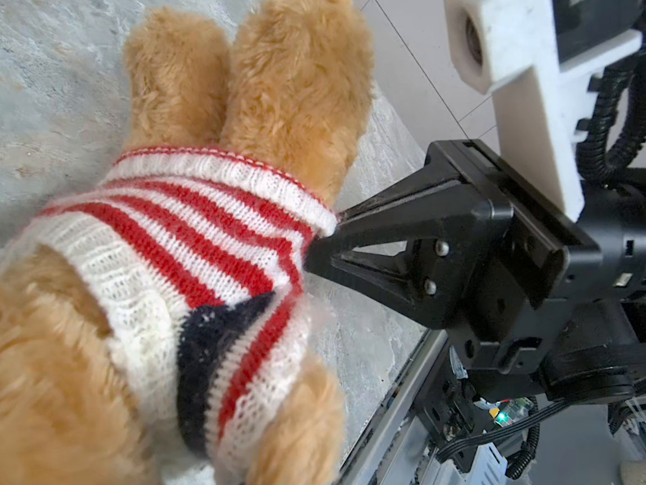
How much extra depth does the spot at (248, 188) have over the spot at (55, 354)?
6.4 centimeters

Okay, the spot at (427, 321) versus the spot at (220, 180): which one's closer to the camera?
the spot at (220, 180)

I want to know how far the spot at (220, 225) is from the camera.
11.9 centimeters

In this picture, how far from the camera is the spot at (511, 296)?
16.5 centimeters

Please tell me the depth of the spot at (448, 435) as seen from the camera.
33.1 centimeters

